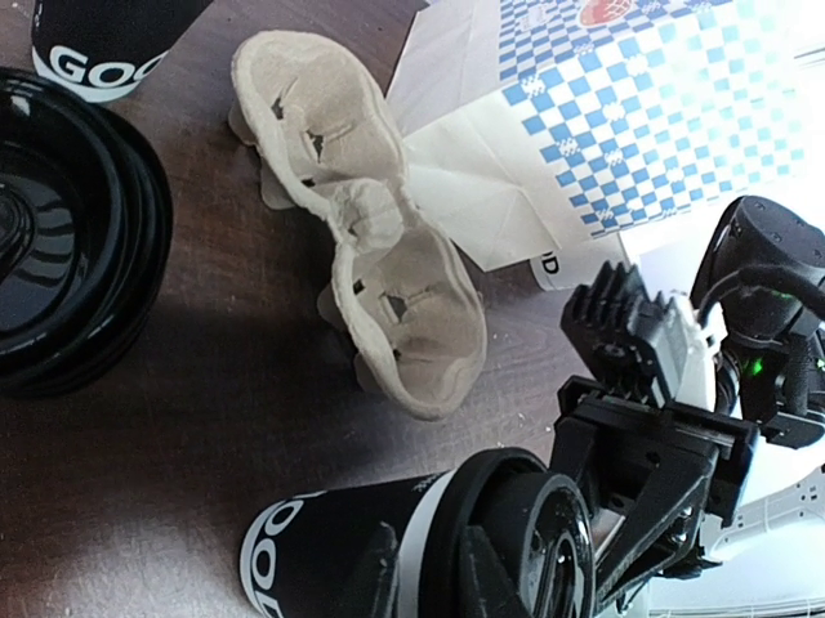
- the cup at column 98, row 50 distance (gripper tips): 19.7 cm
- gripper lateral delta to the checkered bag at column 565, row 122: right 8.0 cm
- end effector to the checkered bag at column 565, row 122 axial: 19.3 cm
